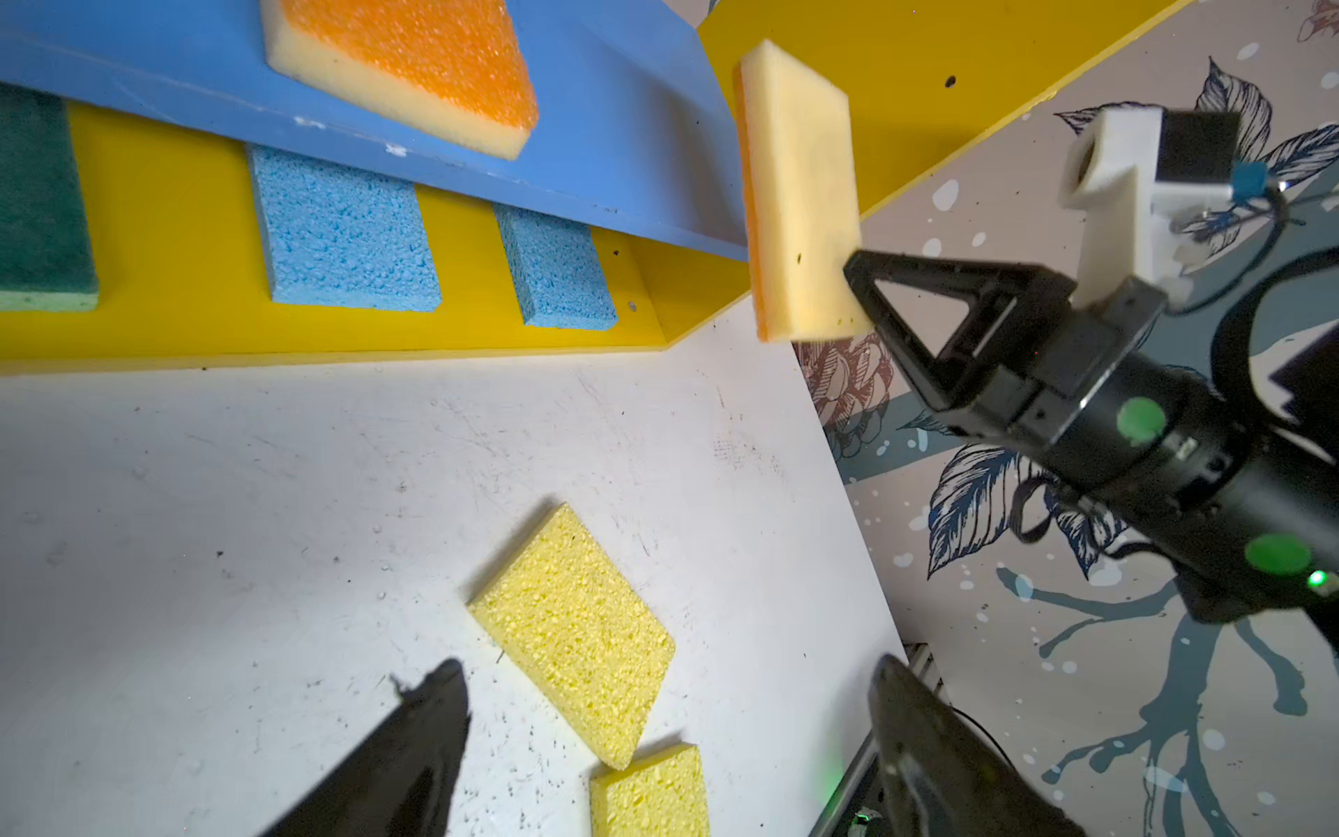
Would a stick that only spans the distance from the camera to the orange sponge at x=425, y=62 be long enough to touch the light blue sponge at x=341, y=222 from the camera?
No
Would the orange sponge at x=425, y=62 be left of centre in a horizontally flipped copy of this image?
No
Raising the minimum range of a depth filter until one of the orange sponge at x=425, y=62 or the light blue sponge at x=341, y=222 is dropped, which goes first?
The orange sponge
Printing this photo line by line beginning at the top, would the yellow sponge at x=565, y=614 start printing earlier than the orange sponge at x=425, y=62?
No
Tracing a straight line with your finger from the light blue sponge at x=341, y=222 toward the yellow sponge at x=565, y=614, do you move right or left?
Right
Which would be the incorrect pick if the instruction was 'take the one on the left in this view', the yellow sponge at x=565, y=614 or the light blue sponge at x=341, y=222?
The yellow sponge
